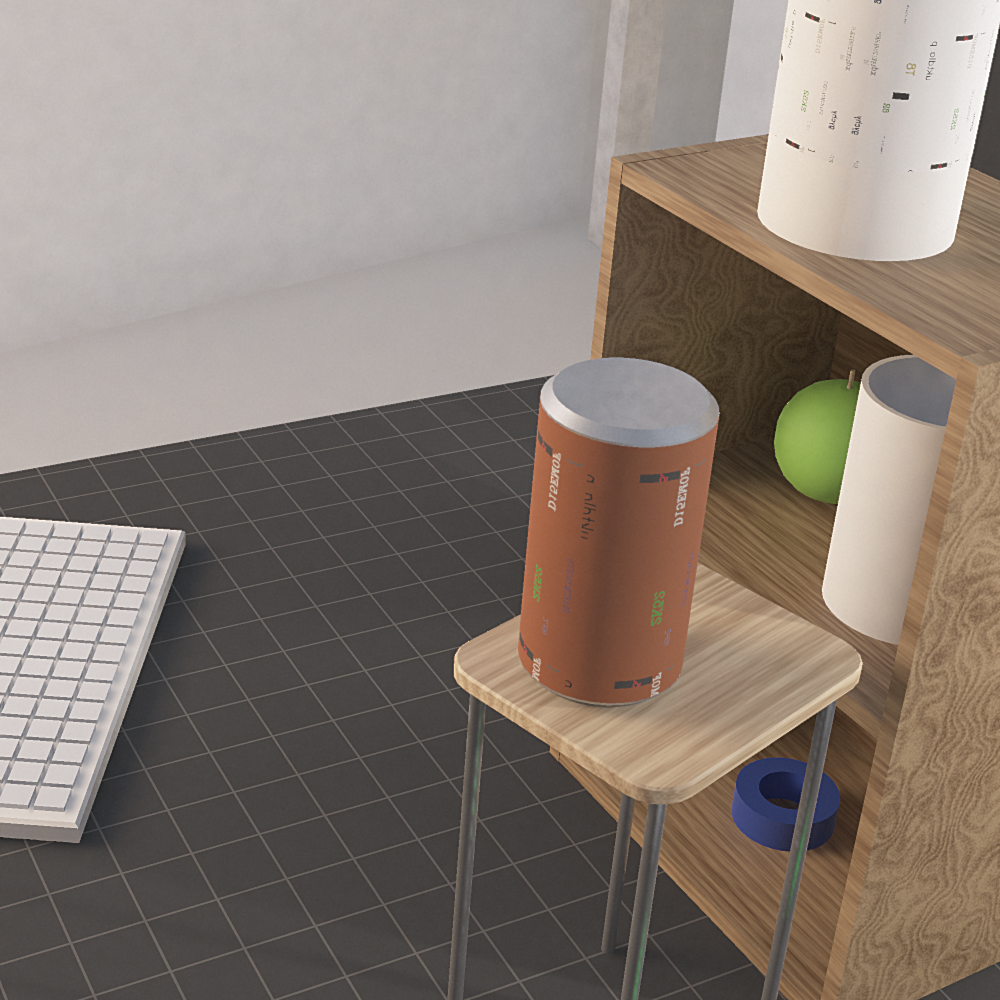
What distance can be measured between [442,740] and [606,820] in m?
0.112

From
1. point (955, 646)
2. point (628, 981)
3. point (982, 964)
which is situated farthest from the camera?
point (982, 964)

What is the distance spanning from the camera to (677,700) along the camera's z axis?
0.700 meters

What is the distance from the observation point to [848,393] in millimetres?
912

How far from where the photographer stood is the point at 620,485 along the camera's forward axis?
25.13 inches

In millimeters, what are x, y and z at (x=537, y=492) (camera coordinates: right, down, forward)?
(14, -3, 666)

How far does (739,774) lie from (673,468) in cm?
39.1

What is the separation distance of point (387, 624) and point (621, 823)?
1.048 ft

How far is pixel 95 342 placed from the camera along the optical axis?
3.611 m

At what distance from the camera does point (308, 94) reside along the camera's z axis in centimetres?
373.3

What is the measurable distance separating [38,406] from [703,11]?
197.1 cm

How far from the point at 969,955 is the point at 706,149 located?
1.385 feet

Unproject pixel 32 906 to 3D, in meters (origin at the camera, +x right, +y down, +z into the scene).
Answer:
(-0.236, 0.205, 0.902)

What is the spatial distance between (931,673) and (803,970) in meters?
0.207

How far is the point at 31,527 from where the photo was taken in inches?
46.44

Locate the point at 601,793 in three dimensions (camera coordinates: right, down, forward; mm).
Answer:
(57, 164, 998)

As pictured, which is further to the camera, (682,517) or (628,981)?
(628,981)

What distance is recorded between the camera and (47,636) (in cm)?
107.5

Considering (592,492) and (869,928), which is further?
(869,928)

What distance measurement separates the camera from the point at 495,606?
3.828 ft

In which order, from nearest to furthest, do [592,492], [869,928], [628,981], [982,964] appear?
[592,492]
[628,981]
[869,928]
[982,964]

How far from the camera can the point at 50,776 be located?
0.964 metres
